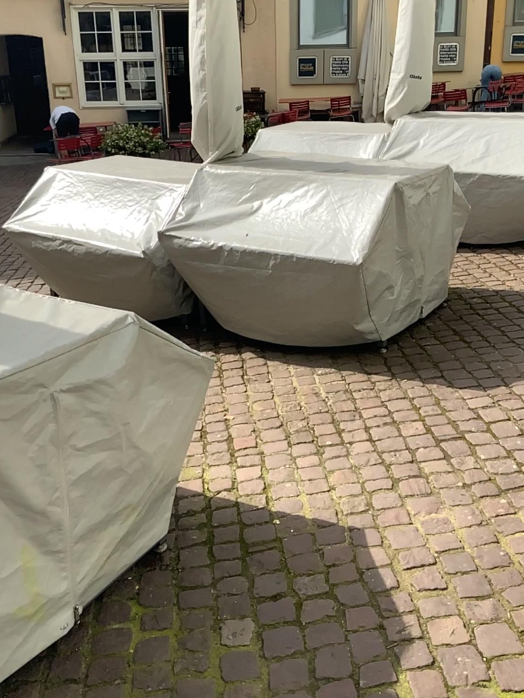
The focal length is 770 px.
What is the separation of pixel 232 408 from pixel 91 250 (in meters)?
1.62

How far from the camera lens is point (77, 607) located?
2.21 meters

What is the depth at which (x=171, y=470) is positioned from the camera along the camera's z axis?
2462mm

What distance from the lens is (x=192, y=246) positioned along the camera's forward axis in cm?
399

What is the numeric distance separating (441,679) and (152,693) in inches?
27.9

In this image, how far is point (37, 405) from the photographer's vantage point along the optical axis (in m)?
1.89

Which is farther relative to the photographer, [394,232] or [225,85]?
[225,85]

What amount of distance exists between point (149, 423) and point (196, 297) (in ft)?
6.64

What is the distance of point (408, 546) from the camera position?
2.39 meters

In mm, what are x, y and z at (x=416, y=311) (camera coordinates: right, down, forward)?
(828, -200, 4107)

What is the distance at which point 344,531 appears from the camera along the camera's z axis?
251cm

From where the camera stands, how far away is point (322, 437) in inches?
124

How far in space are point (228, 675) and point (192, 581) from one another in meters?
0.41

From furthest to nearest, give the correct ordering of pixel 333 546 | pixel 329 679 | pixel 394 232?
1. pixel 394 232
2. pixel 333 546
3. pixel 329 679

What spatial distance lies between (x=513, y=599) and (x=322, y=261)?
186cm

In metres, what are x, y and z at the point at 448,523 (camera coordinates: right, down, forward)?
(0.59, 0.55, 2.47)

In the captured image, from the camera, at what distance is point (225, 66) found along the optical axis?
4.27 metres

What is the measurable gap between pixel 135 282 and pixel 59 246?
0.76 m

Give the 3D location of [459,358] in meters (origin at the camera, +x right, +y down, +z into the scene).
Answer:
(0.96, 0.05, 3.73)

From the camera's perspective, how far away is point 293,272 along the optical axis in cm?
368

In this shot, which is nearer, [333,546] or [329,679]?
[329,679]

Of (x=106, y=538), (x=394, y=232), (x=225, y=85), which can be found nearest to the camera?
(x=106, y=538)
